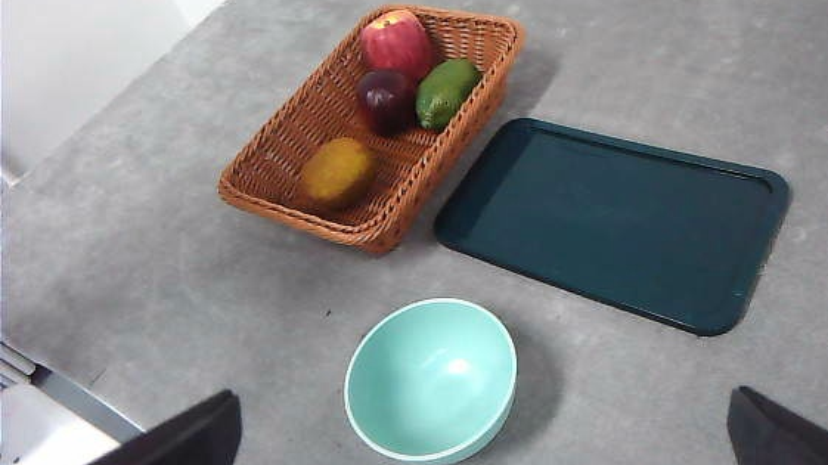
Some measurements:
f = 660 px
If the dark tray near (614,222) were slid straight up to the top edge of the photo, would it still be in the right half?
a: yes b: no
a: yes
If the dark tray near (614,222) is the target, which direction of camera turn would correct the aim, left or right?
a: left b: right
b: right
